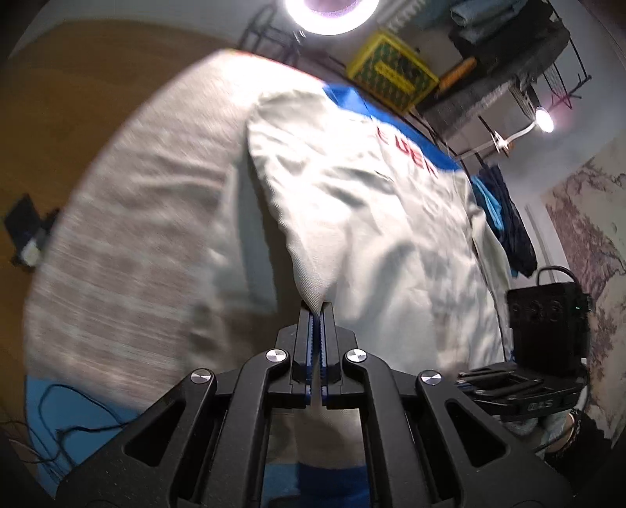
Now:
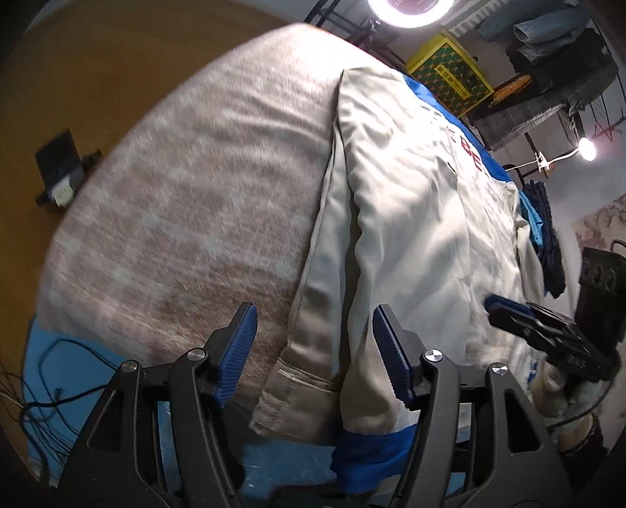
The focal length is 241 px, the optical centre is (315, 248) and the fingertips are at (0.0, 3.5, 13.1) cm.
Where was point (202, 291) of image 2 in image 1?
[127, 340]
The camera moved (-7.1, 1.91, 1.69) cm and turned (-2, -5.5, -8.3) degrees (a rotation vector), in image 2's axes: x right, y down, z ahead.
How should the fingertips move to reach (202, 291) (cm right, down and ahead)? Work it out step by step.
Match in image 1: (127, 340)
Lens distortion: too large to triangulate
Depth by eye: about 13.1 cm
Right of the camera: about -6.8 cm
Down from the camera: about 2.6 cm
Offset = (right, down, depth) - fingertips = (-6.8, 2.6, 13.1) - (0.0, 3.5, 13.1) = (-6.8, -0.9, 0.0) cm
Would closing now pinch that exact spot? no
